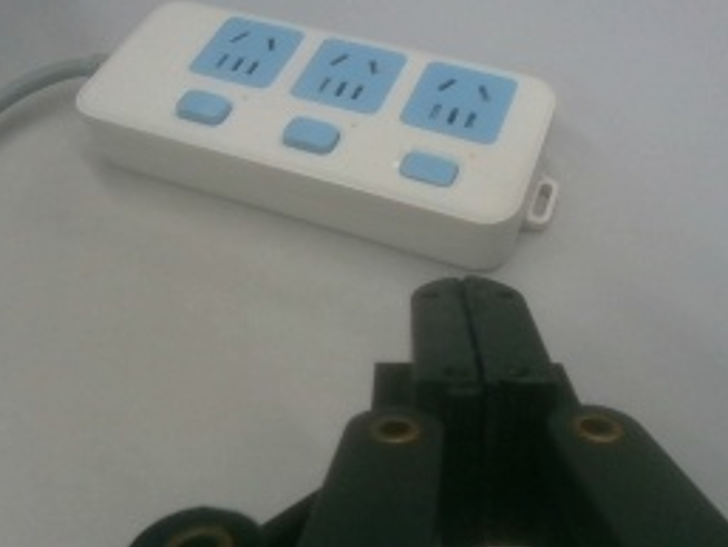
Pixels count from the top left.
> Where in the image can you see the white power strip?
(x=324, y=123)
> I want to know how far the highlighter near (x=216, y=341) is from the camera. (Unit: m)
There isn't a highlighter in this view.
